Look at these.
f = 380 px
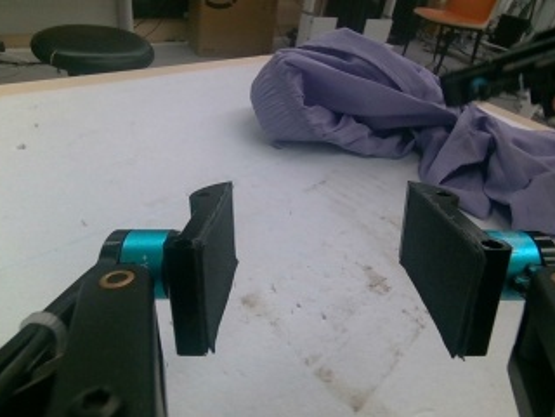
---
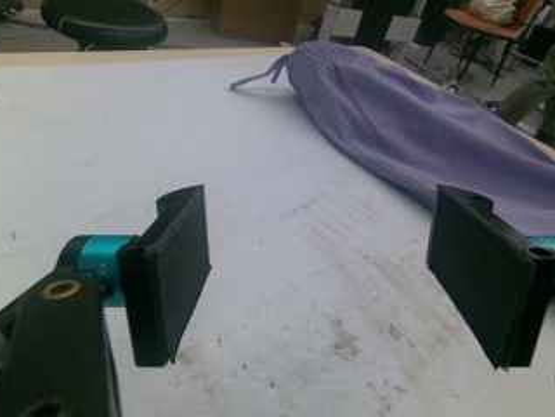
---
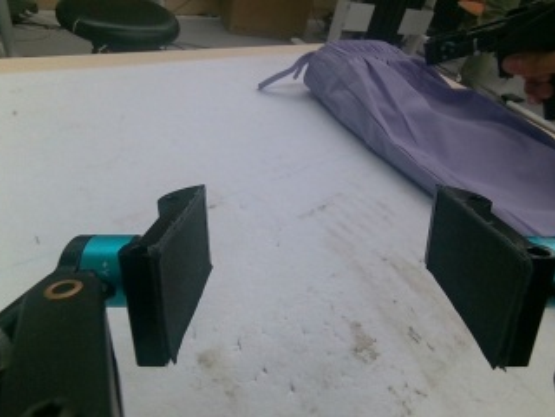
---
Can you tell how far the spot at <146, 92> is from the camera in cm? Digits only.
33.1
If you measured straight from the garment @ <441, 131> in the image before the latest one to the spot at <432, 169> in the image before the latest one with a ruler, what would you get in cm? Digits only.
3.8
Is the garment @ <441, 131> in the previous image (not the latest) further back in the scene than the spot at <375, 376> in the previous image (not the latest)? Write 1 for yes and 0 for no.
1
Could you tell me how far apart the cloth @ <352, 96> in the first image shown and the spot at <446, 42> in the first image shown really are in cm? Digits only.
352.4
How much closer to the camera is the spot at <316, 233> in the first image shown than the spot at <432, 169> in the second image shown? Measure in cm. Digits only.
8.4
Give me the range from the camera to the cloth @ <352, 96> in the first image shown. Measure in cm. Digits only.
31.9
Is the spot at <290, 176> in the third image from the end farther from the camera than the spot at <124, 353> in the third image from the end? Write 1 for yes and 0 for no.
1
